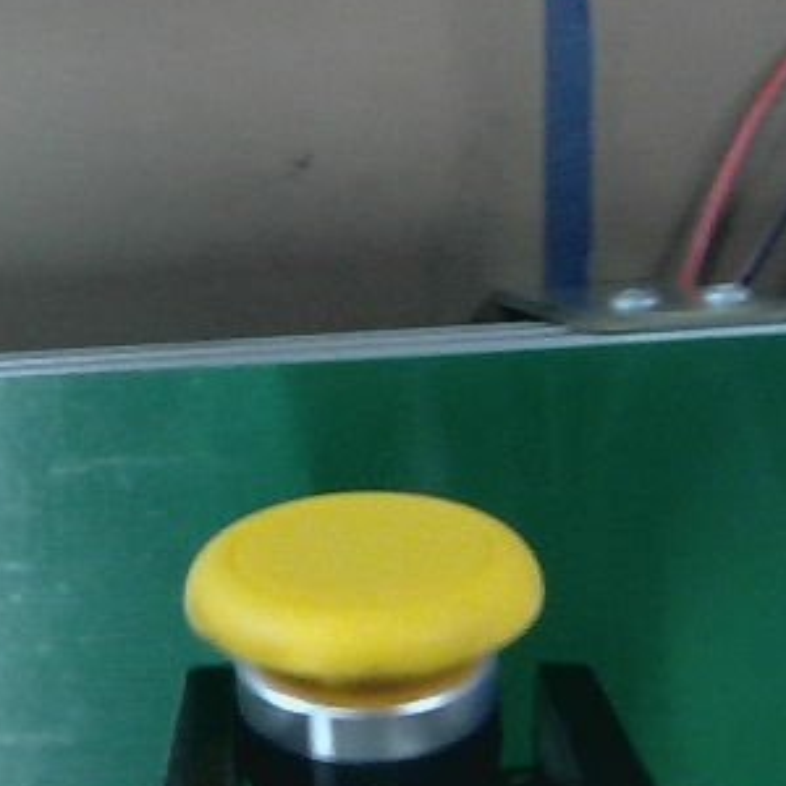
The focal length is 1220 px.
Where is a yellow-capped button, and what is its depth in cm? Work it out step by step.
Pixel: (355, 596)
Edge pixels: (187, 598), (541, 598)
Span in pixels = 541 − 187 = 354 px
Real span ≈ 4.2 cm
Depth = focal length × real span / span in pixels = 1220 × 4.2 / 354 = 14.5 cm
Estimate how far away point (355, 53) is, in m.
0.253
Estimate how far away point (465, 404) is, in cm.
18.8
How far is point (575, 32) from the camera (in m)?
0.253
